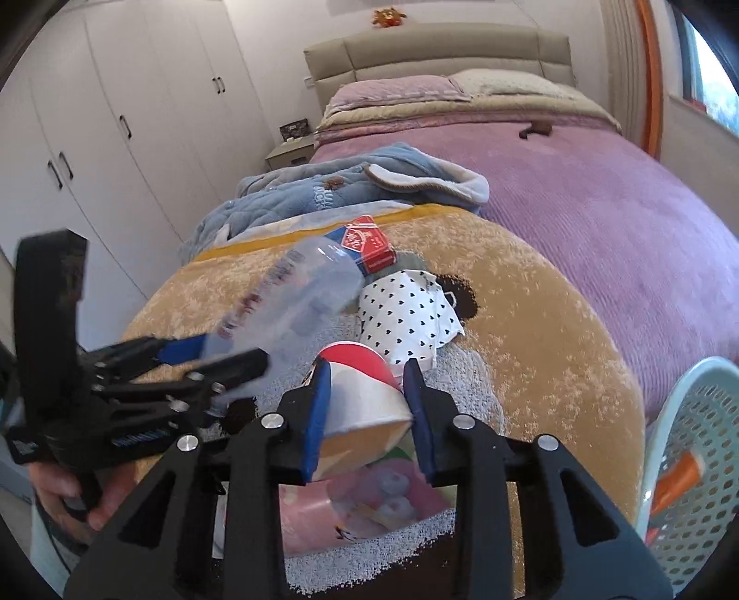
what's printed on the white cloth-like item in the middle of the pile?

It has small black heart-like marks scattered over it.

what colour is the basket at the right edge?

The basket is a pale mint green.

Measure the red-and-white paper cup at (x=365, y=393) to the spot at pixel (x=303, y=392), straight line. Answer in inches.

1.0 inches

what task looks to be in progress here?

Handheld grippers seem to be picking up items from a cluttered surface beside a bed.

